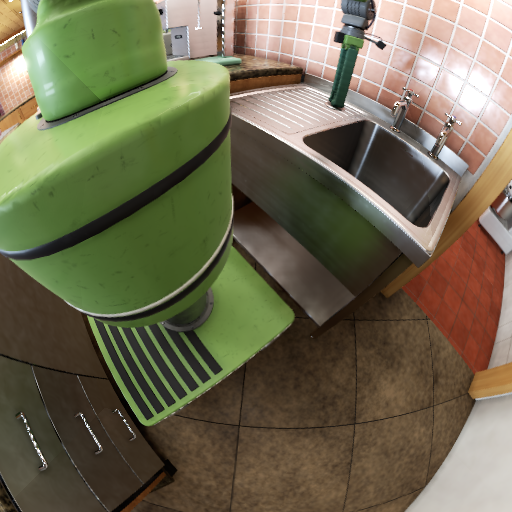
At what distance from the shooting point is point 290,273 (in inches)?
42.99

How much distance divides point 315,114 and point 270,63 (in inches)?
20.43

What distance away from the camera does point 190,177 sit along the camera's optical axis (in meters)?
0.166

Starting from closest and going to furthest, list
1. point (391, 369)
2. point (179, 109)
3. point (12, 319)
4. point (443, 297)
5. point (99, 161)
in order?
point (99, 161), point (179, 109), point (12, 319), point (391, 369), point (443, 297)

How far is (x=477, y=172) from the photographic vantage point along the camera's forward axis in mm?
503

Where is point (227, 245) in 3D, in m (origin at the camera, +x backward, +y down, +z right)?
(-0.329, -0.015, -0.042)

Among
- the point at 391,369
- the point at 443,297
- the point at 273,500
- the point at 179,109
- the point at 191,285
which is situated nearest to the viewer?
the point at 179,109

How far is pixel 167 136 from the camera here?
0.122 meters

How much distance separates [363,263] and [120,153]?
0.554 meters

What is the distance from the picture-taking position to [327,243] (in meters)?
0.602

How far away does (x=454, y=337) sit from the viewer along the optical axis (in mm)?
1096

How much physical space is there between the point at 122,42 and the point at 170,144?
0.117 m

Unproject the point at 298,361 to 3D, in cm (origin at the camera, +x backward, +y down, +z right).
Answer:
(-105.0, 54.1, 21.8)

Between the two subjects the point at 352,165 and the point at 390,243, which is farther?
the point at 352,165

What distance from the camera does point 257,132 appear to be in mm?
554

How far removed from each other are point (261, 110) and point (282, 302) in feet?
2.042

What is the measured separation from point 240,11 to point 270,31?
309mm

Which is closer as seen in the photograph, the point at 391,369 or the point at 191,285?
the point at 191,285

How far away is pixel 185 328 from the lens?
0.607 meters

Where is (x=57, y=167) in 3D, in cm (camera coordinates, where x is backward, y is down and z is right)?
(-8.2, -4.8, -10.9)

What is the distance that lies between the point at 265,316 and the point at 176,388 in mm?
338

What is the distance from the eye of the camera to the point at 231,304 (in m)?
0.667

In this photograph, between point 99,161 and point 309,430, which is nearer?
point 99,161
